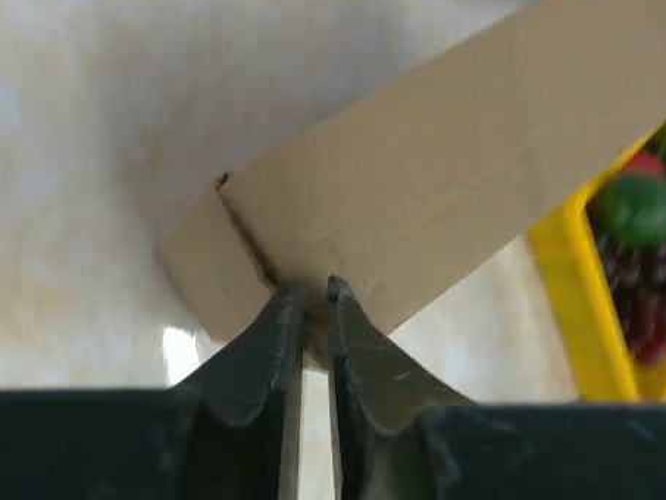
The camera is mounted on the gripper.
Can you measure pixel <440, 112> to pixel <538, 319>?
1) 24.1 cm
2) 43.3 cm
2)
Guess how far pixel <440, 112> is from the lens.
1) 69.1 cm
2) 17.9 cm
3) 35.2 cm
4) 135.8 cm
2)
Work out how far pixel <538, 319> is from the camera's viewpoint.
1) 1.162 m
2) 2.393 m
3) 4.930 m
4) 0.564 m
4)
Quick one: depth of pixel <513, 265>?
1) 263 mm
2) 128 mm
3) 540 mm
3)
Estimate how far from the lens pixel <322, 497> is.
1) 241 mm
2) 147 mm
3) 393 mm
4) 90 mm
3)
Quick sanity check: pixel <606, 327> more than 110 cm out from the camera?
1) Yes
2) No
2)
